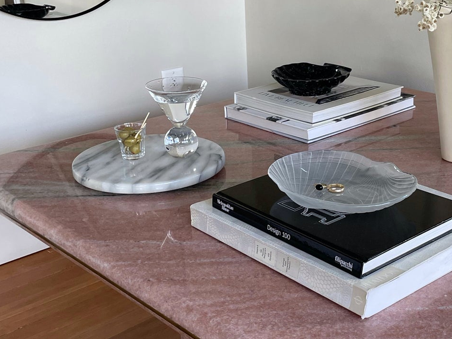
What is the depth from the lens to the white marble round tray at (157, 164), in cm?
104.0
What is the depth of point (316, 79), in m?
1.36
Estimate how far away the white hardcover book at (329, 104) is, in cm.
133.4
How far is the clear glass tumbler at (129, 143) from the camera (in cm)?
107.7
